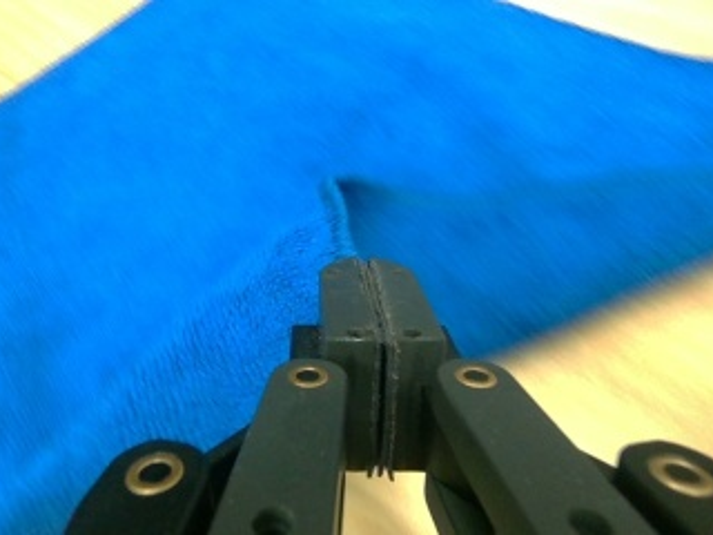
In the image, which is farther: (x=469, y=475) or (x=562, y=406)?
(x=562, y=406)

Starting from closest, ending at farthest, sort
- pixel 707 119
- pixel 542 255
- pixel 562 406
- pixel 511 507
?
pixel 511 507, pixel 562 406, pixel 542 255, pixel 707 119

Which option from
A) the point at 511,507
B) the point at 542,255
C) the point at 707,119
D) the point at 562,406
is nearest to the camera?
the point at 511,507

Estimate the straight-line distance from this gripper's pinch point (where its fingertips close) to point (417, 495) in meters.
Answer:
0.057

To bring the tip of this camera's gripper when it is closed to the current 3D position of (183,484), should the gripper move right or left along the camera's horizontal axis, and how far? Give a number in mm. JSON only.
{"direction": "left", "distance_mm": 19}

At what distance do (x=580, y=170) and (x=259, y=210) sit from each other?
0.372 feet

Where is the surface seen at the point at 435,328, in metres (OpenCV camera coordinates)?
(0.013, 0.010, 0.081)

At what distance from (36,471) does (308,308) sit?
9.1cm

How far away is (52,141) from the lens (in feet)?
0.648

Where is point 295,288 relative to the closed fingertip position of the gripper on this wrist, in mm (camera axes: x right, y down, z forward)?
(-19, 0, 36)

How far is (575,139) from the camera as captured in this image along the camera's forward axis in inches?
7.15

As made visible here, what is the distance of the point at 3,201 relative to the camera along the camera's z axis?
18.2 cm

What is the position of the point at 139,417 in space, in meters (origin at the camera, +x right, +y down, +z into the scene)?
(-0.064, 0.044, 0.138)

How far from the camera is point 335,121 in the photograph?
0.193m

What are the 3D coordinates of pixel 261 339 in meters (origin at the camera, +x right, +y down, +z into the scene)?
(-0.027, 0.021, 0.137)

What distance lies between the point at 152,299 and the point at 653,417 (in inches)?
5.96

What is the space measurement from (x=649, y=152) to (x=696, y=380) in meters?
0.081

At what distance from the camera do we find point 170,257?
16.4cm

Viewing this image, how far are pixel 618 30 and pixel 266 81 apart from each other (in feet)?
0.493

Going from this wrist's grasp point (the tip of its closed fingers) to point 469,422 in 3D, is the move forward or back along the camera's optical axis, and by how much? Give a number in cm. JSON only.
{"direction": "back", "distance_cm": 5.2}

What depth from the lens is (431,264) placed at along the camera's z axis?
159 millimetres

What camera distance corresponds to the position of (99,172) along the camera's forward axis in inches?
7.33

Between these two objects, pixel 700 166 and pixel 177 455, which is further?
pixel 700 166

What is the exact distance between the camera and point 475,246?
6.37 inches

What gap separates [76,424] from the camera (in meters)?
0.138

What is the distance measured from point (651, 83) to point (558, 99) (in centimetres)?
3.6

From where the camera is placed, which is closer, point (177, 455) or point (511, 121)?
point (177, 455)
